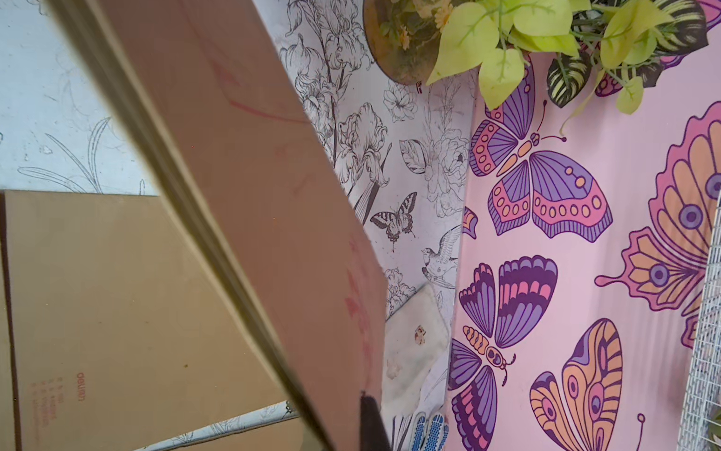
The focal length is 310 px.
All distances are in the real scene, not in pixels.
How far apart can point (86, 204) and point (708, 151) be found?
0.636 m

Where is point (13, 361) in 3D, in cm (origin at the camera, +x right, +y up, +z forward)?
(-29.6, -10.8, 25.8)

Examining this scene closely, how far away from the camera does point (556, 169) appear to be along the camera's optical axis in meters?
0.479

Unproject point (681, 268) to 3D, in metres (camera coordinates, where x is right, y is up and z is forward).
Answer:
(0.373, -0.047, 0.371)

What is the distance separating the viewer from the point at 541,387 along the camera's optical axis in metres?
0.493

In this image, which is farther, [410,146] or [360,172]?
[410,146]

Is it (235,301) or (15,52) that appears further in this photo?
(15,52)

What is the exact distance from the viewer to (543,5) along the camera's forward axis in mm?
231

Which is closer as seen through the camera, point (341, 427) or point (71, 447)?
point (341, 427)

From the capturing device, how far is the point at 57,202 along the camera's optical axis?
26.5 cm

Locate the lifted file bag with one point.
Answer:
(255, 182)

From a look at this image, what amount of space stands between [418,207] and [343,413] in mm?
449

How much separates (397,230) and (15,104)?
16.58 inches

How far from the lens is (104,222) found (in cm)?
28.4

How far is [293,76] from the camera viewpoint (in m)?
0.373

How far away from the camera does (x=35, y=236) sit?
259 millimetres

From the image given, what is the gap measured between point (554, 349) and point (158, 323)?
536 millimetres

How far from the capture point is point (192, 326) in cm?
33.3
